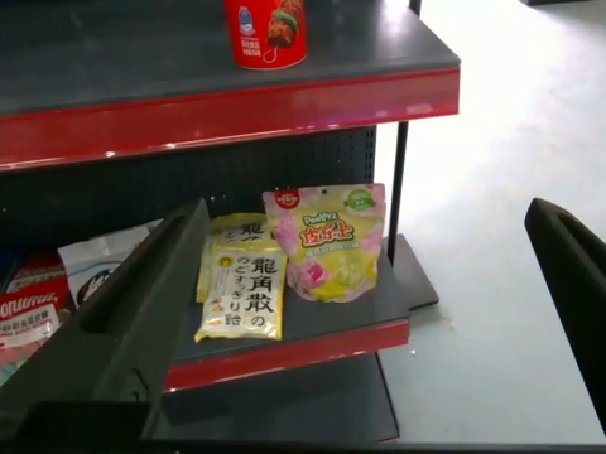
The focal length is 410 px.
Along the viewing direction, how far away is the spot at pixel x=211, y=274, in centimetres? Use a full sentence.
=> The range from the camera to the spot at pixel x=211, y=274 is 71.2 cm.
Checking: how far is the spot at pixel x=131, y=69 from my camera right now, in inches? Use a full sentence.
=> The camera sees the spot at pixel x=131, y=69 at a depth of 14.4 in.
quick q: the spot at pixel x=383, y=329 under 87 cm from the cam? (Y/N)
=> Y
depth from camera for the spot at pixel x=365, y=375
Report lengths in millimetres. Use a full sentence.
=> The spot at pixel x=365, y=375 lies at roughly 1001 mm from the camera.
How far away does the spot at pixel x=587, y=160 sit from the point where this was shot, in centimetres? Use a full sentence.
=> The depth of the spot at pixel x=587, y=160 is 184.0 cm.
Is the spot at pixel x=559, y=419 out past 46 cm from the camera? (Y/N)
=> Y
